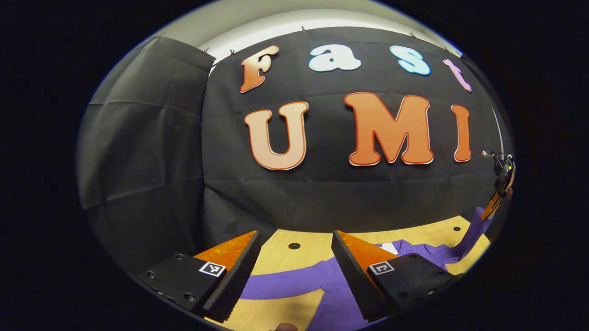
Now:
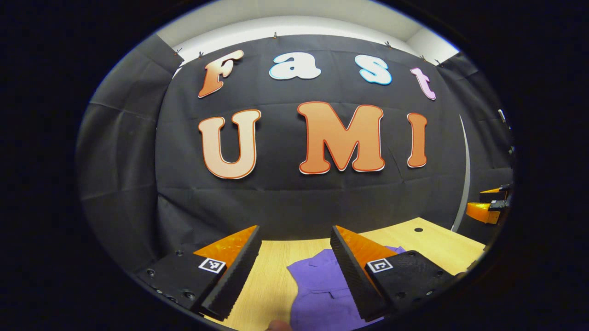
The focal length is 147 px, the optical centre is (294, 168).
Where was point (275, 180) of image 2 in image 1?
[326, 172]
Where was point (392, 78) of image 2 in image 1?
[430, 68]
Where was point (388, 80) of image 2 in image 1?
[427, 70]
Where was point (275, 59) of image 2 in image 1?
[312, 52]
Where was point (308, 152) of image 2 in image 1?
[358, 143]
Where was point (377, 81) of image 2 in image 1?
[417, 71]
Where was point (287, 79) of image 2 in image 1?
[329, 71]
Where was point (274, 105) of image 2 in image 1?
[319, 96]
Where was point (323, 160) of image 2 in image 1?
[373, 152]
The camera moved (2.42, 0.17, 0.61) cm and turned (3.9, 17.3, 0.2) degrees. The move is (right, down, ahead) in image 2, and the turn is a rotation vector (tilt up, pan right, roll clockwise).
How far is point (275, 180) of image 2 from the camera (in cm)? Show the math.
In image 1: (326, 172)
Lens distortion: small
Corrected for the turn = (326, 172) rotated by (-3.9, -17.3, -0.2) degrees = (281, 182)
Disparity in x = 281 - 275 = 6 px, too small to triangulate
Depth by eye ≈ 58.4 cm
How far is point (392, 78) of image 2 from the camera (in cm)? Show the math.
In image 1: (430, 68)
Lens distortion: too large to triangulate
Depth by eye ≈ 50.7 cm
